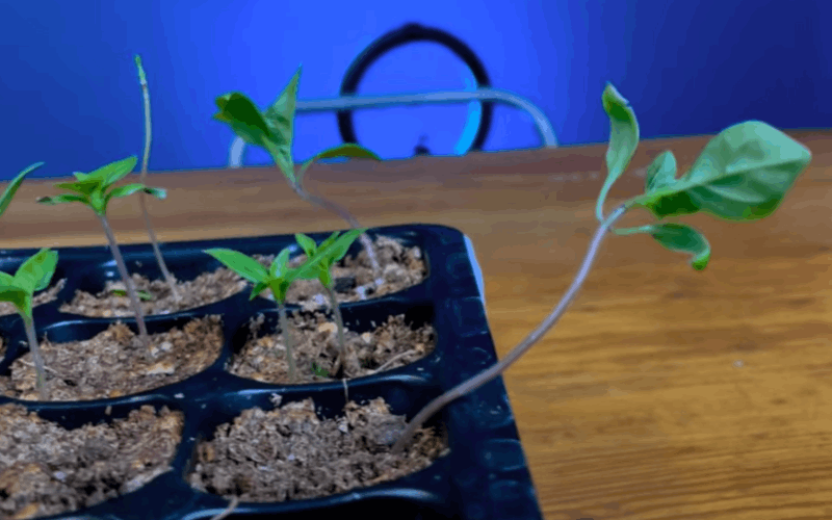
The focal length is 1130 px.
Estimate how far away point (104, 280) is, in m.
0.300
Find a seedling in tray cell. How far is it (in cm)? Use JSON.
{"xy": [704, 187], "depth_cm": 19.0}
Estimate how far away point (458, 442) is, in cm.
21.0
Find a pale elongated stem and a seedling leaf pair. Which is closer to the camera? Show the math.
Pale elongated stem: at (516, 349), depth ≈ 19.8 cm
Seedling leaf pair: at (101, 186), depth ≈ 25.4 cm
Depths: 19.8 < 25.4
Answer: pale elongated stem
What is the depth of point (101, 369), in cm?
26.1
